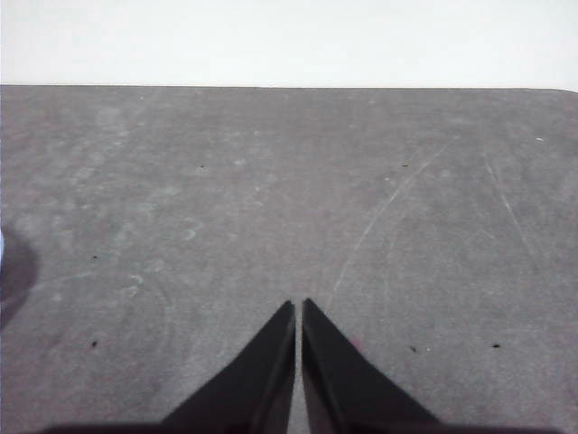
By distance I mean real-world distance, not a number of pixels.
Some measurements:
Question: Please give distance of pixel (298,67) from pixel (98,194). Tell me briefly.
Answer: Somewhere around 42.4 centimeters.

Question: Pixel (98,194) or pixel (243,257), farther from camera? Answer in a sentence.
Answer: Pixel (98,194) is further away.

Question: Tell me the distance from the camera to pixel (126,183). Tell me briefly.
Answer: Somewhere near 41.6 centimeters.

